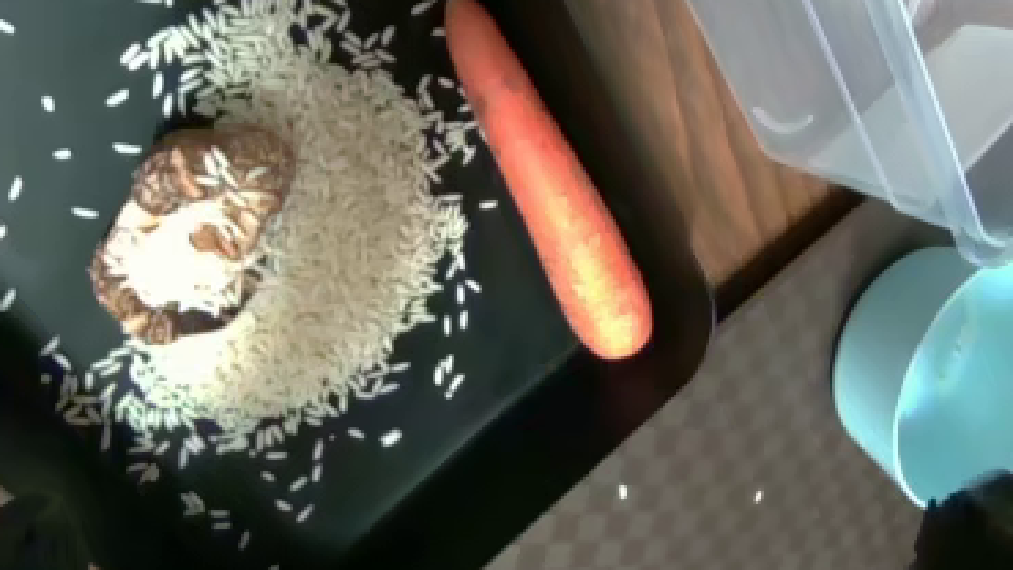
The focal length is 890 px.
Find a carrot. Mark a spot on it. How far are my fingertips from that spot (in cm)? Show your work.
Where the fingertips would meet: at (498, 538), depth: about 9.5 cm
Carrot: at (584, 250), depth: about 28.8 cm
Ahead = object depth - fingertip depth = 28.8 - 9.5 = 19.3 cm
Right of the fingertips: about 2.6 cm
Down from the fingertips: about -2.5 cm
Distance = sqrt(ahead^2 + right^2 + down^2) = sqrt(19.3^2 + 2.6^2 + (-2.5)^2) = 19.6 cm
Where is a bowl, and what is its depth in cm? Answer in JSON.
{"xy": [967, 341], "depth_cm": 43.3}
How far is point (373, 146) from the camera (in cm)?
26.8
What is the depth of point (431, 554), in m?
0.295
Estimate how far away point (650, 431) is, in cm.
35.6
